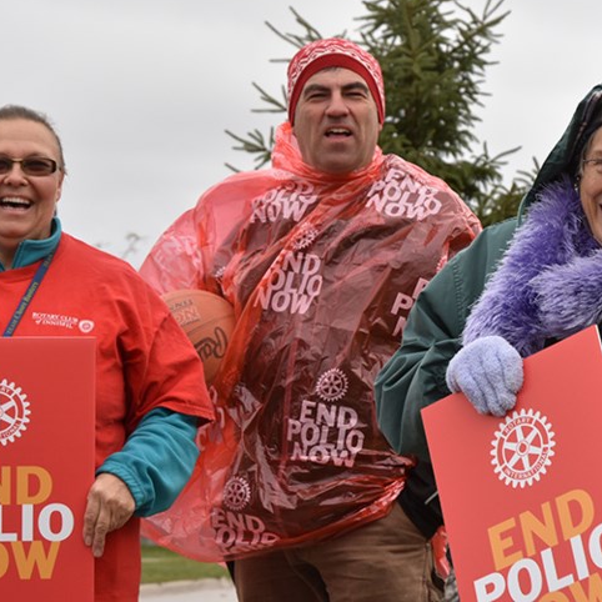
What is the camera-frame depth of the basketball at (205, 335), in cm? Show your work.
Opposite edges: (166, 293), (213, 383)
True size across the line of sight ≈ 29.9 cm
Apparent size = √((213 - 166)² + (383 - 293)²) = 102 px
Focal length ≈ 1420 px
Depth = focal length × true size / apparent size = 1420 × 29.9 / 102 = 416.3 cm
